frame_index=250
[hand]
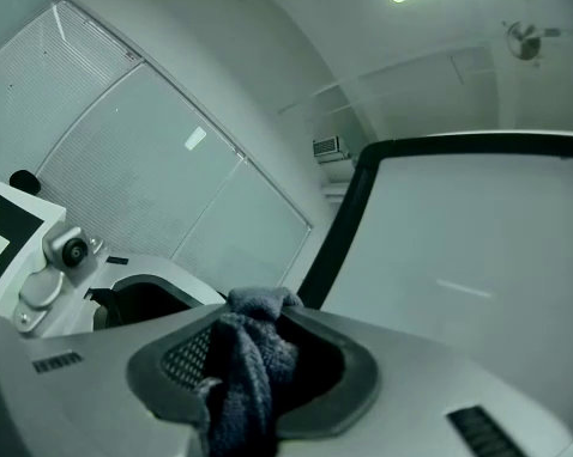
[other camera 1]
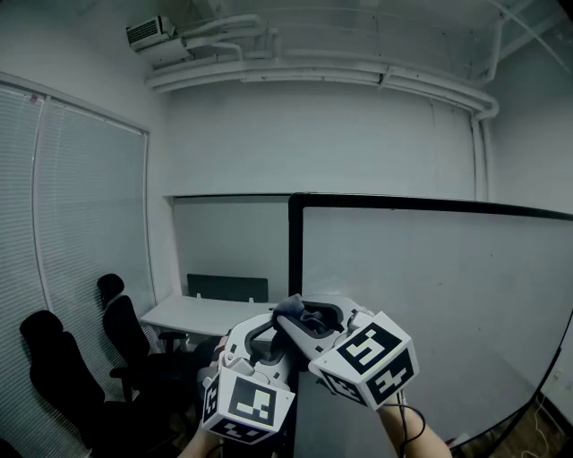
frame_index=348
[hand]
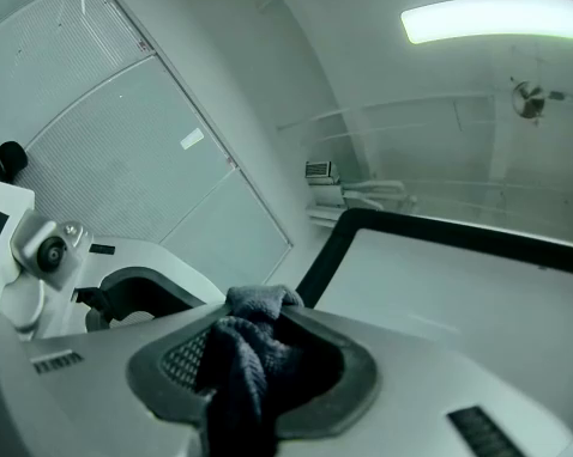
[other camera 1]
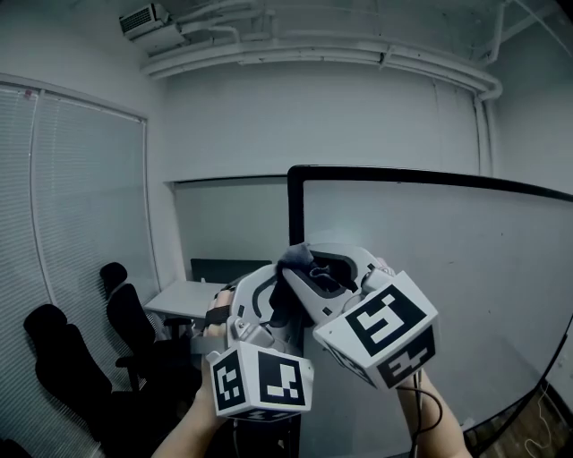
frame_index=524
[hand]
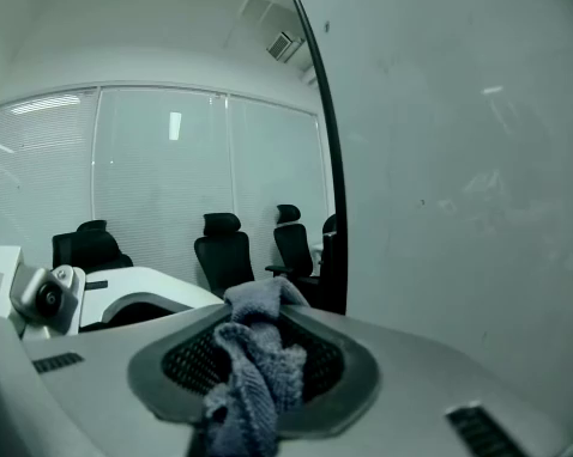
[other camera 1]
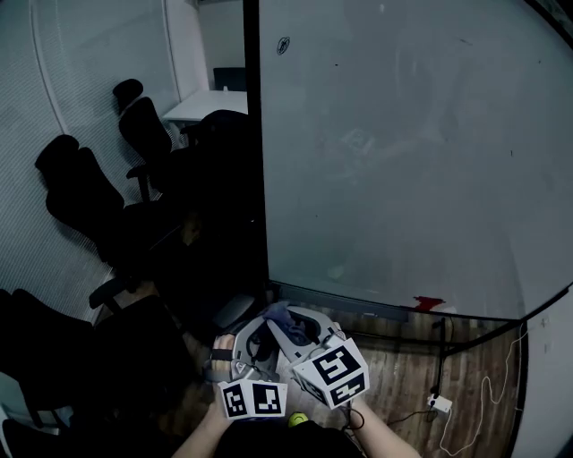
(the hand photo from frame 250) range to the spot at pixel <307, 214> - 2.1 meters.
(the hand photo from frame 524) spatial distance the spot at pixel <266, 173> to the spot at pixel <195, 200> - 0.7 meters.
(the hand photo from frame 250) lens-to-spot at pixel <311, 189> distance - 2.0 meters.
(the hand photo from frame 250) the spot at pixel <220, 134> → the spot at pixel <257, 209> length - 0.7 meters.
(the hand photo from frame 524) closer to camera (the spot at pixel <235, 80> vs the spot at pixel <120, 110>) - The spot at pixel <120, 110>.
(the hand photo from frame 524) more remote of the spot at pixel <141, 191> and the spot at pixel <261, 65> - The spot at pixel <261, 65>.
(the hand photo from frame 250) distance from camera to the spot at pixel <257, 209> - 1.6 meters.
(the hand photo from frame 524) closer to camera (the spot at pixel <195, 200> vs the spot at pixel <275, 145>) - The spot at pixel <195, 200>.
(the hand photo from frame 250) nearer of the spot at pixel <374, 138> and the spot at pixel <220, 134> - The spot at pixel <220, 134>.
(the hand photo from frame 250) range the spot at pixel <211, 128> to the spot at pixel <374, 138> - 1.9 meters.
